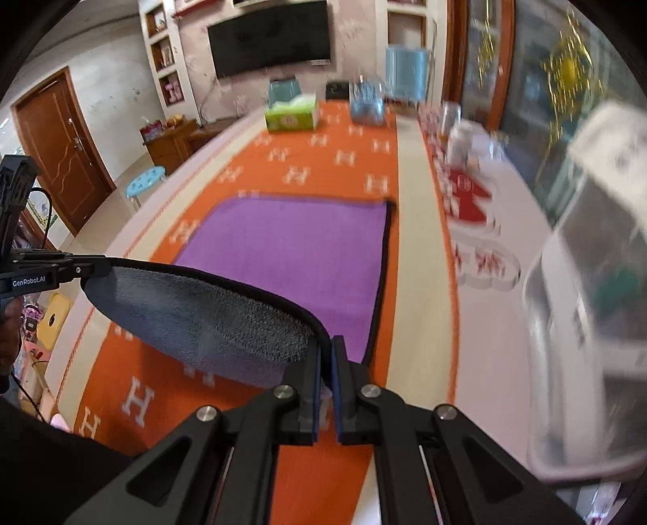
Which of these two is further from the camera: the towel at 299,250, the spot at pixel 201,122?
the spot at pixel 201,122
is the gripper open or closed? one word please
closed
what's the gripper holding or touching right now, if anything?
a grey cloth with dark edging
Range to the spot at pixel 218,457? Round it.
6cm
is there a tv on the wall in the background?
yes, there's a black tv mounted on the far wall.
